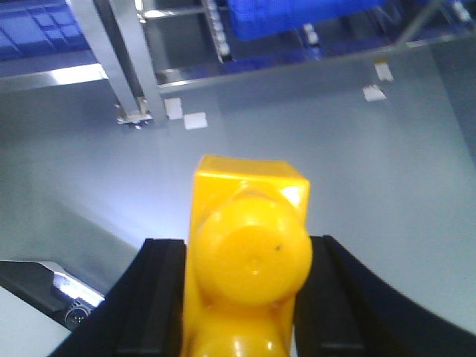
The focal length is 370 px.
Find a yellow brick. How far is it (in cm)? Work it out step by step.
Pixel: (249, 246)
Endpoints: (186, 255), (310, 265)
Apparent size = sqrt((310 - 186)**2 + (265 - 255)**2) = 124 px
Actual size ~ 3.3 cm
Depth = focal length * actual size / apparent size = 370 * 3.3 / 124 = 9.8 cm
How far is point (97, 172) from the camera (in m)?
1.103
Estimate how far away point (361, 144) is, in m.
1.232
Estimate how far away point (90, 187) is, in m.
1.089
